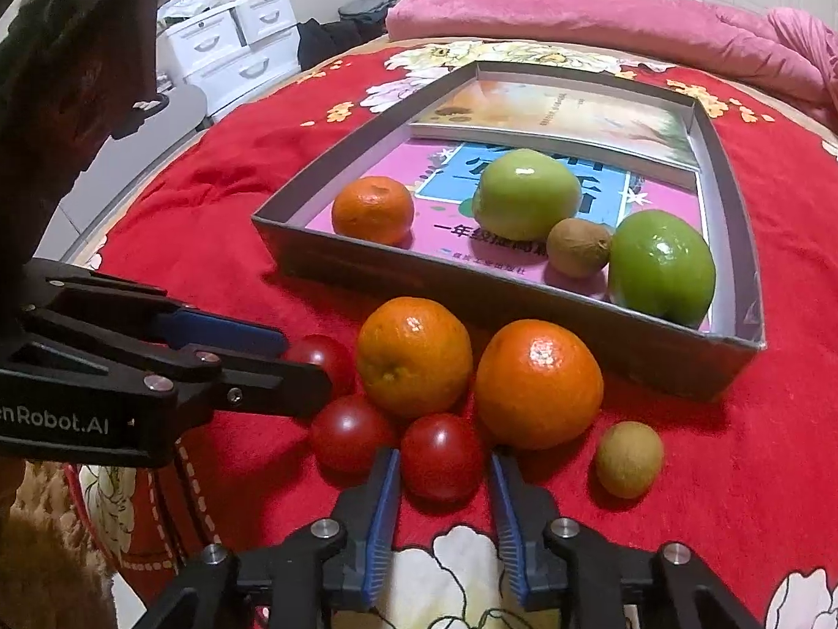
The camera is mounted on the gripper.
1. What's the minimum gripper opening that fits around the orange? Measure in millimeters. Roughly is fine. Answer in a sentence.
The true width of the orange is 39 mm.
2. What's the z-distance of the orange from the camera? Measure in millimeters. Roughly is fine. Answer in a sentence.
The photo places the orange at a depth of 117 mm.
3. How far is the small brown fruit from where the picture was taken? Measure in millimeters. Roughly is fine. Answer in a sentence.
In this image, the depth of the small brown fruit is roughly 99 mm.
